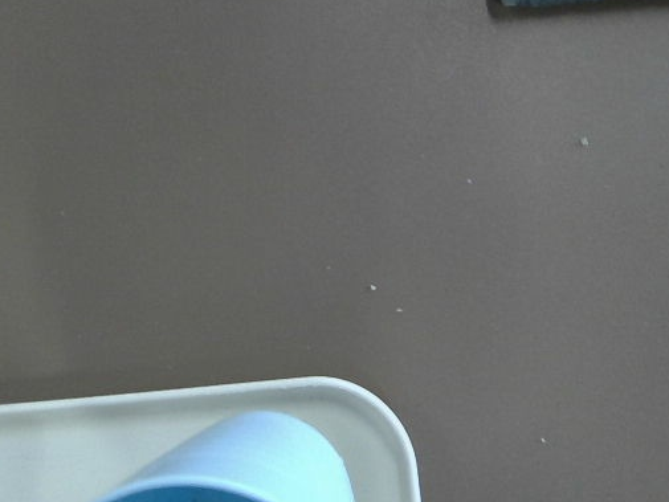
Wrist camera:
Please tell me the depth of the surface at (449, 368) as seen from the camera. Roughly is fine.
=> 9 inches
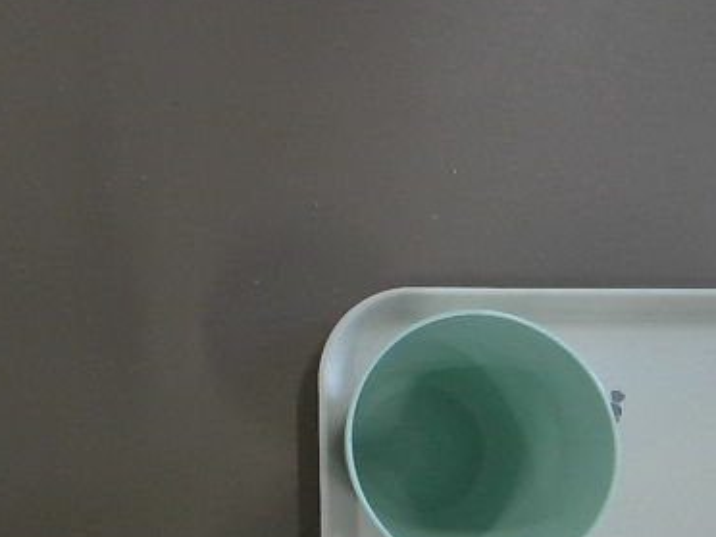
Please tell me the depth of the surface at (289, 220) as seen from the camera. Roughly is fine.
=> 14 inches
